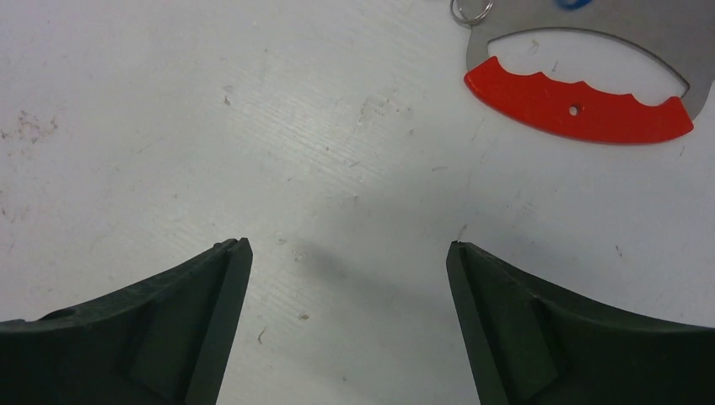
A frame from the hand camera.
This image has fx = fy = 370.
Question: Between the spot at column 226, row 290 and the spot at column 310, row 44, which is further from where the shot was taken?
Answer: The spot at column 310, row 44.

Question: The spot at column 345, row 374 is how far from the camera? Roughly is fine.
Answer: 21 centimeters.

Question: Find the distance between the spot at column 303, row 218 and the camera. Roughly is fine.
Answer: 21 centimeters.

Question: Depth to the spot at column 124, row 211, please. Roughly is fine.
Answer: 22 centimeters.

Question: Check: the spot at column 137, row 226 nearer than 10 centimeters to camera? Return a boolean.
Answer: False

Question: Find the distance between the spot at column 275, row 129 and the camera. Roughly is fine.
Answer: 21 centimeters.

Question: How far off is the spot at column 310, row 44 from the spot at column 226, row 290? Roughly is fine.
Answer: 15 centimeters.

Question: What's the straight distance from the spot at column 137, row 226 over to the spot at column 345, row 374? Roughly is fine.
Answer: 15 centimeters.

